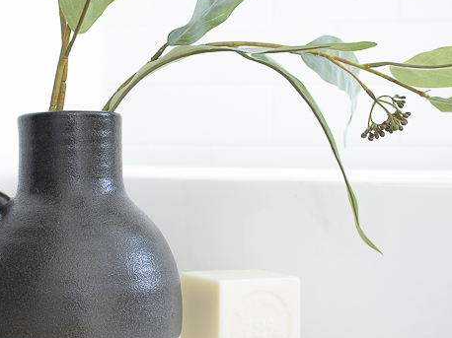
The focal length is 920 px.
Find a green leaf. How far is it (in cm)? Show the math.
Location: (258, 60)
Opposite edges: (164, 55), (377, 248)
Span in pixels = √((377 - 164)² + (248 - 55)²) = 287 px
Actual span ≈ 20.6 cm
Distance = focal length · actual span / span in pixels = 920 · 20.6 / 287 = 66.0 cm
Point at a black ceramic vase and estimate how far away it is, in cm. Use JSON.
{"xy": [65, 272], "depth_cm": 58.7}
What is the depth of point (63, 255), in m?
0.59
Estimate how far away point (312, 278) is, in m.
0.88
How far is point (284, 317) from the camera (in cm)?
73.4
